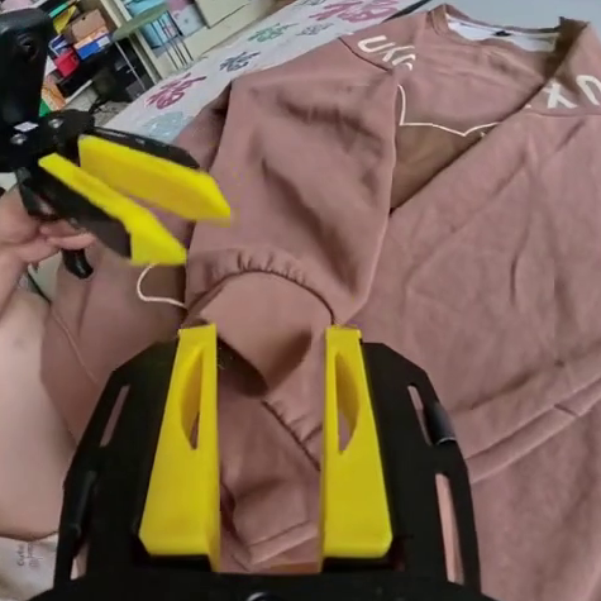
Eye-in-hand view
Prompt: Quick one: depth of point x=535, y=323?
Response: 20.5 centimetres

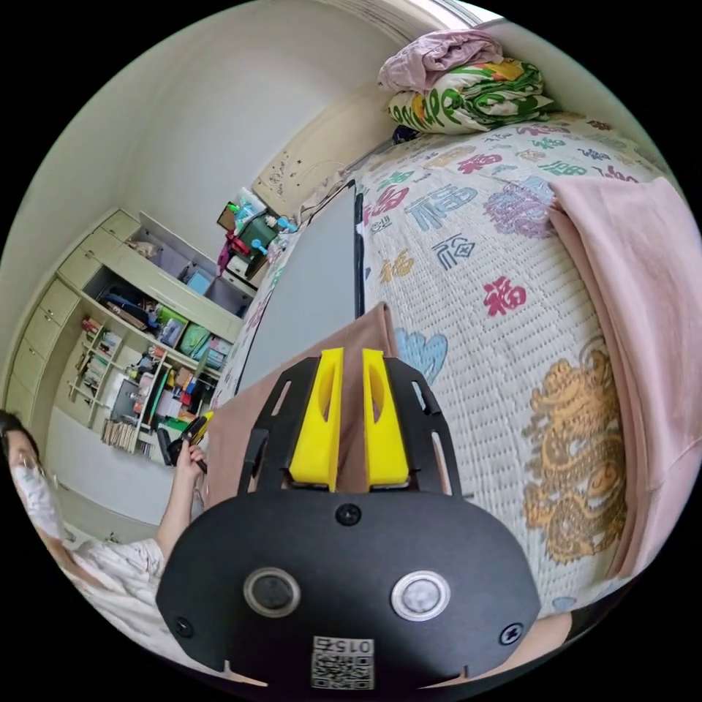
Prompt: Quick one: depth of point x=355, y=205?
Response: 67.0 centimetres

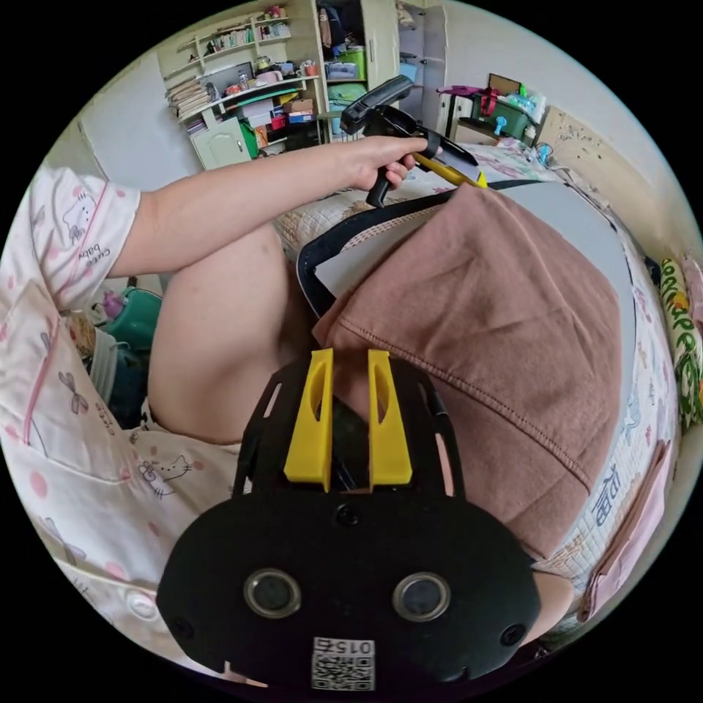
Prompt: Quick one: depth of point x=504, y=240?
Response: 18.3 centimetres

